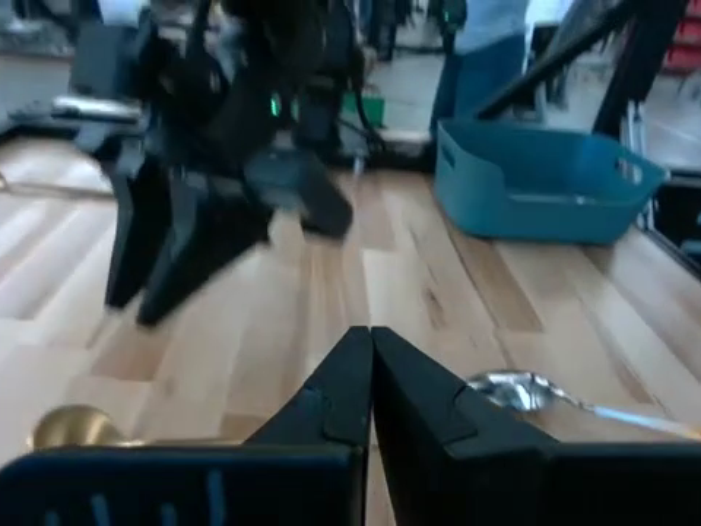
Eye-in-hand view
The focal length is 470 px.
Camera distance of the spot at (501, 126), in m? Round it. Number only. 0.53
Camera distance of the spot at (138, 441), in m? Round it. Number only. 0.23
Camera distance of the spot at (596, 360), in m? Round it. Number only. 0.33
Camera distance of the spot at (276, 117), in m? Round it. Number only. 0.27
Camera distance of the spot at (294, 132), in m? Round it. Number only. 0.58
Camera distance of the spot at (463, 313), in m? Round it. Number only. 0.36
